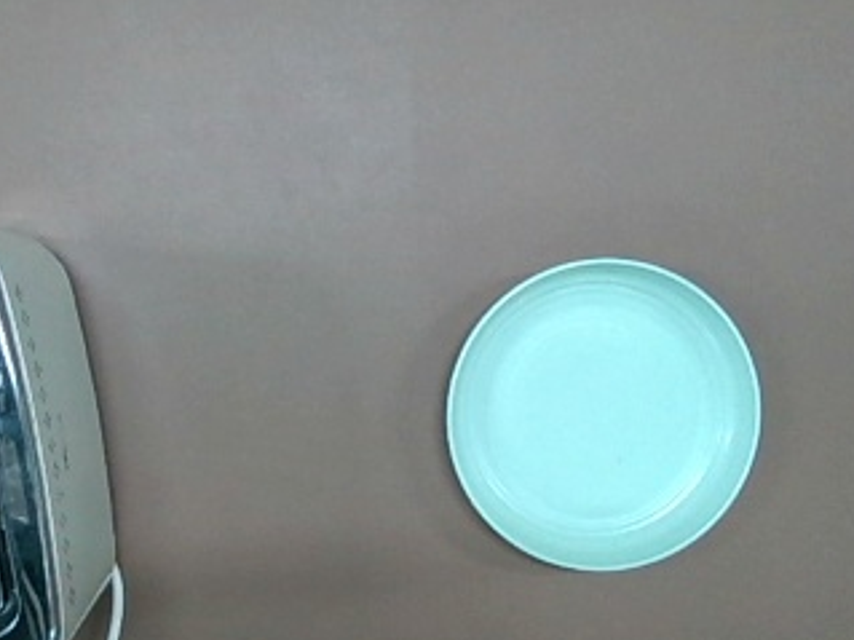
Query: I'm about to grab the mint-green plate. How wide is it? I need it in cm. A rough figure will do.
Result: Approx. 20 centimeters
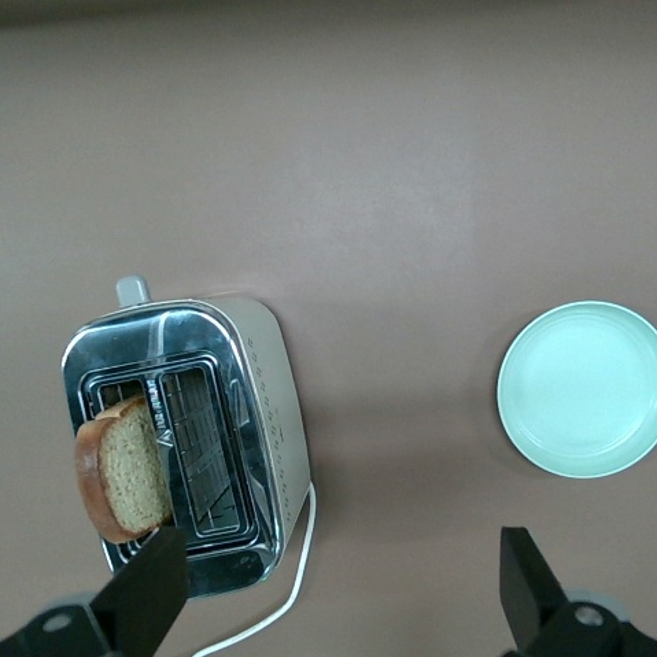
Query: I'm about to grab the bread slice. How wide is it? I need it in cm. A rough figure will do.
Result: Approx. 7 centimeters
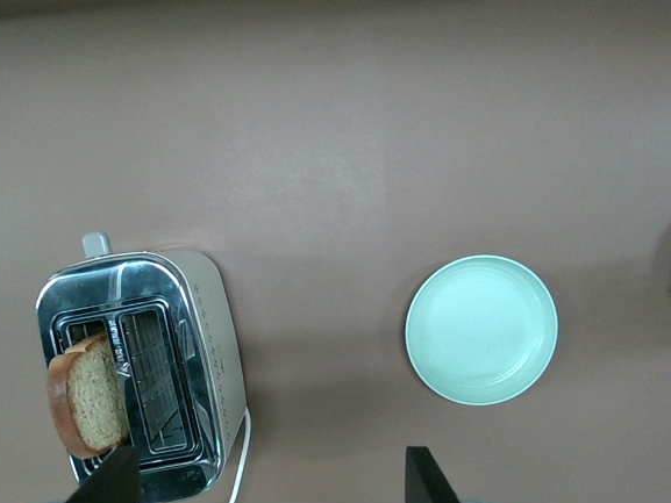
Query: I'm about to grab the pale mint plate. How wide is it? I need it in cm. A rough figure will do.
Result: Approx. 20 centimeters
